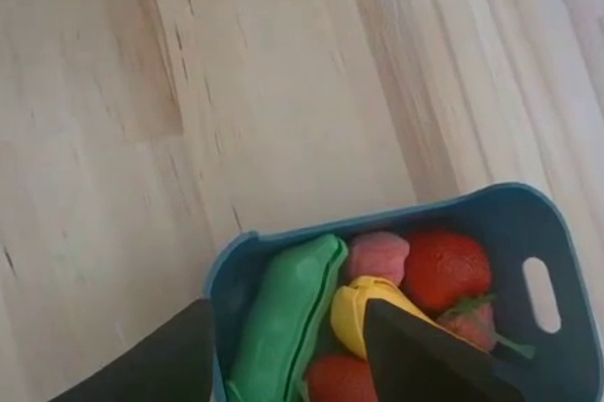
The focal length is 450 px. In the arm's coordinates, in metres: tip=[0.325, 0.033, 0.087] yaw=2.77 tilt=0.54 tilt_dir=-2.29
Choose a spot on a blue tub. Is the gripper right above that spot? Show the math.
Blue tub: pixel (503, 214)
Spot straight below the gripper: (237, 307)
Gap right in the picture ≈ 0.112 m
Gap up in the picture ≈ 0.040 m
Picture right, in the arm's axes = (cos(yaw), sin(yaw)) = (cos(2.77), sin(2.77)) = (-0.932, 0.363)
Picture up, in the arm's axes = (-sin(yaw), cos(yaw)) = (-0.363, -0.932)
Move = gap right × picture right + gap up × picture up = 0.112 × (-0.932, 0.363) + 0.040 × (-0.363, -0.932) = (-0.119, 0.003) m
Goal = tip + move = (0.325, 0.033) + (-0.119, 0.003) = (0.206, 0.036) m
Distance to move = √((-0.119)² + 0.003²) = 0.119 m
Lined up (within 0.02 m)? 0.119 ≥ 0.02, so no
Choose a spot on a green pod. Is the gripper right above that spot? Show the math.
Green pod: pixel (289, 310)
Spot straight below the gripper: (237, 307)
Gap right in the picture ≈ 0.017 m
Gap up in the picture ≈ -0.001 m
Picture right, in the arm's axes = (cos(yaw), sin(yaw)) = (cos(2.77), sin(2.77)) = (-0.932, 0.363)
Picture up, in the arm's axes = (-sin(yaw), cos(yaw)) = (-0.363, -0.932)
Move = gap right × picture right + gap up × picture up = 0.017 × (-0.932, 0.363) + (-0.001) × (-0.363, -0.932) = (-0.015, 0.007) m
Goal = tip + move = (0.325, 0.033) + (-0.015, 0.007) = (0.310, 0.040) m
Distance to move = √((-0.015)² + 0.007²) = 0.017 m
Lined up (within 0.02 m)? 0.017 < 0.02, so yes
